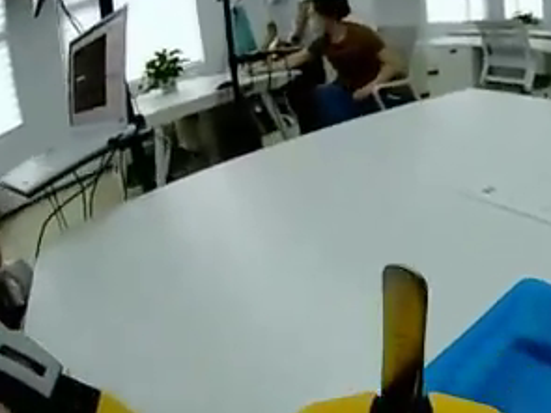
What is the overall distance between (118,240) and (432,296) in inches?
18.08

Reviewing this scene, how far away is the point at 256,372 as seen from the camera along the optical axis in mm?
285

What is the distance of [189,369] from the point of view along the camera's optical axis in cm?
30.5

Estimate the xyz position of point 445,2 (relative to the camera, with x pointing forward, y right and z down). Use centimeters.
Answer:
(409.7, 195.2, -257.8)

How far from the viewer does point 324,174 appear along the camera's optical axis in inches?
23.95

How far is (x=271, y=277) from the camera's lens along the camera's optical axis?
0.394 meters

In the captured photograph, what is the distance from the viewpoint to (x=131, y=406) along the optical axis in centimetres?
27.8

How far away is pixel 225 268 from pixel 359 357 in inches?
7.98

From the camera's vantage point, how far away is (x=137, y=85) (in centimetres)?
357.9

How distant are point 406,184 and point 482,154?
0.159 m

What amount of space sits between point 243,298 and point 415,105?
2.348 ft

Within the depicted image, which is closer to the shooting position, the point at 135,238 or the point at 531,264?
the point at 531,264

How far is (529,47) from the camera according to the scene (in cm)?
199.8

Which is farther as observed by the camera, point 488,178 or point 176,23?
point 176,23

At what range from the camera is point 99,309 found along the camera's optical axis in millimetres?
415

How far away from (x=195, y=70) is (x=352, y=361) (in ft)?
12.898

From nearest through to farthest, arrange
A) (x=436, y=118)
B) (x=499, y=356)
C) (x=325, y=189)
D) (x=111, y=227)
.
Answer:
(x=499, y=356) → (x=325, y=189) → (x=111, y=227) → (x=436, y=118)

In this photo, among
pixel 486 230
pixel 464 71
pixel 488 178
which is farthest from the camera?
pixel 464 71

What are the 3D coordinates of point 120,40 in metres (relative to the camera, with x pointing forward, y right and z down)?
(0.710, -0.336, -0.321)

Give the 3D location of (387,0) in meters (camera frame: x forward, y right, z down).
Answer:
(3.289, 0.953, -1.974)

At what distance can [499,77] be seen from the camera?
7.529 feet

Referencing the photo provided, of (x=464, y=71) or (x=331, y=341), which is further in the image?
(x=464, y=71)

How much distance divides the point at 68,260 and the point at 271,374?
425mm
